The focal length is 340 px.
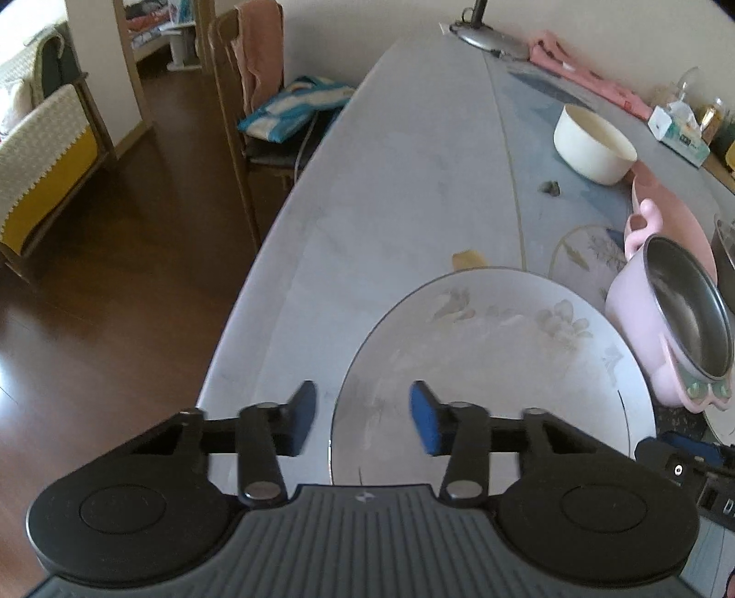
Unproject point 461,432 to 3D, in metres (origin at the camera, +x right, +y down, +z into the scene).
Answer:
(0.026, 0.033, 0.084)

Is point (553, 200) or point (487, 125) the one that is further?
point (487, 125)

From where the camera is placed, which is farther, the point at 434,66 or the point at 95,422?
the point at 95,422

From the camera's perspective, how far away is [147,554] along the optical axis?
36 mm

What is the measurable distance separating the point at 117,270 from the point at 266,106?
84.2cm

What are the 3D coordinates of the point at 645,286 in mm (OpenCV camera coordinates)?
(181, -13, 165)

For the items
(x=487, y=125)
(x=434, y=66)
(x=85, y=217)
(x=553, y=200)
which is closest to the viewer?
(x=553, y=200)

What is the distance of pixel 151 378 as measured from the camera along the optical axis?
2.921ft

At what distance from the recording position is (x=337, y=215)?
0.255 m

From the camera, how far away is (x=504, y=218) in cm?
27.4

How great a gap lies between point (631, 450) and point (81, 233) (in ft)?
5.856

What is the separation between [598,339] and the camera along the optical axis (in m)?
0.187

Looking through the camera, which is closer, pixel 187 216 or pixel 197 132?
pixel 187 216

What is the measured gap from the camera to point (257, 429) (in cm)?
8.3

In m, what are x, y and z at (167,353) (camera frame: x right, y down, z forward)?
(-0.605, 0.143, 0.937)

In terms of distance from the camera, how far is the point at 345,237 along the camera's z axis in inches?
9.67

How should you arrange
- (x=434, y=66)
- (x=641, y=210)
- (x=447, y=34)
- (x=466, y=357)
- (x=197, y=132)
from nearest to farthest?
(x=466, y=357) → (x=641, y=210) → (x=434, y=66) → (x=447, y=34) → (x=197, y=132)

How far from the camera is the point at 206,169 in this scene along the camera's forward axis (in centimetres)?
135.0

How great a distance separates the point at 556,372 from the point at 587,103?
635 millimetres

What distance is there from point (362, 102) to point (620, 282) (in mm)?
329

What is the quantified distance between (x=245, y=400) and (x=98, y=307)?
120.0 centimetres

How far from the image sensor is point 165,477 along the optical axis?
57mm

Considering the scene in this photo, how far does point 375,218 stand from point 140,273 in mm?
1155
